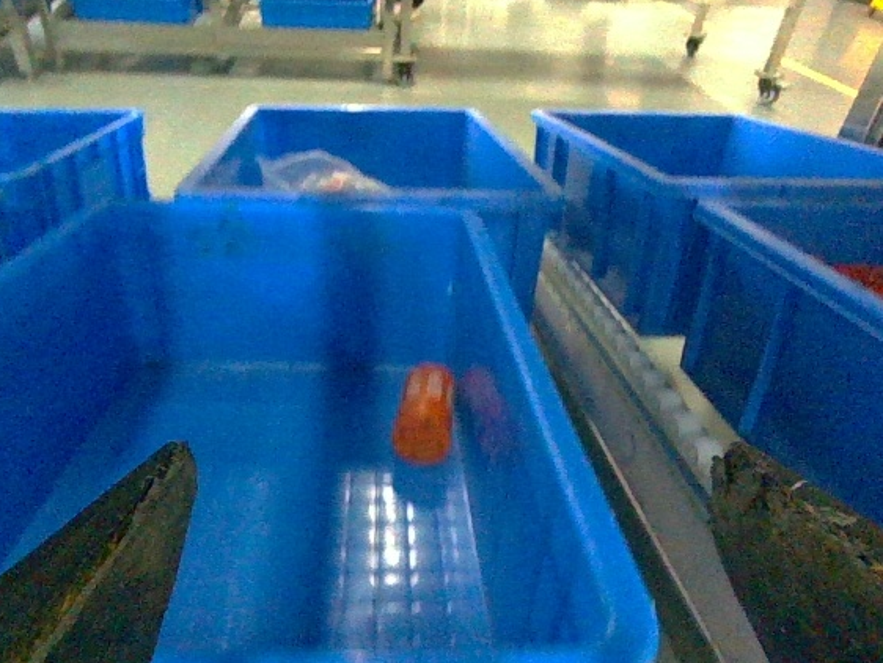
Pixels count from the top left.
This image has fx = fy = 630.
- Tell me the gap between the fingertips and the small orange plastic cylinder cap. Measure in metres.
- The Euclidean distance from the gripper fingertips to the small orange plastic cylinder cap is 0.377 meters.
